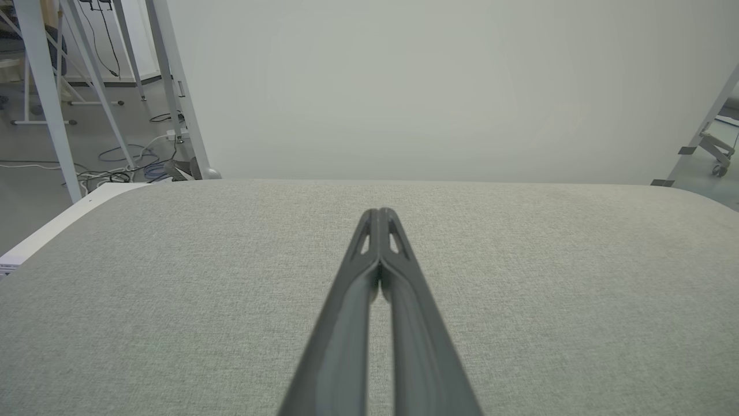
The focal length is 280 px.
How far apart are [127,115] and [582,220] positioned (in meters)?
2.51

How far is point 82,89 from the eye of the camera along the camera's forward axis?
83.55 inches

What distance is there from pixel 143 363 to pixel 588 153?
0.87 meters

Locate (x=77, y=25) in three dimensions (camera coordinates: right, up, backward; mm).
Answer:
(-1065, 636, -954)

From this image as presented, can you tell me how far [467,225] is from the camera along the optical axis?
0.35 metres

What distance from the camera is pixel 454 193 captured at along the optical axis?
1.431 ft

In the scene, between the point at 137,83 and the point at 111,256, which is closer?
the point at 111,256

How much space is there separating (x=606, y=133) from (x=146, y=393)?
88.8 centimetres

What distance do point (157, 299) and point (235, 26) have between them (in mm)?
535

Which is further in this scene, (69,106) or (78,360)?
(69,106)

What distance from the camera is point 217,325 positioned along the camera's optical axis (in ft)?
0.76

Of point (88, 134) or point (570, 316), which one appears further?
point (88, 134)

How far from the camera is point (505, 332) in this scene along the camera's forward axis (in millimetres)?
233

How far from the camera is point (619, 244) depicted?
33.7cm

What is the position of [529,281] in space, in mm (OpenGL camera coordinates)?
(162, -83, -280)

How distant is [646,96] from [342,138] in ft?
2.24

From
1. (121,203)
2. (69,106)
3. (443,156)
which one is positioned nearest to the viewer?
(121,203)

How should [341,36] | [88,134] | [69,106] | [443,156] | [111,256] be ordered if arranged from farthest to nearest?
[69,106], [88,134], [443,156], [341,36], [111,256]

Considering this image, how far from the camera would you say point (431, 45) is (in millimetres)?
557

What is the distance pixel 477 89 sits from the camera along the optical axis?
59.9 cm

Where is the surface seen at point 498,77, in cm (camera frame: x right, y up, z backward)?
(27.3, 25.5, -58.3)

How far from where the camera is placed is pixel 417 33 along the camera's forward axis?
21.52 inches
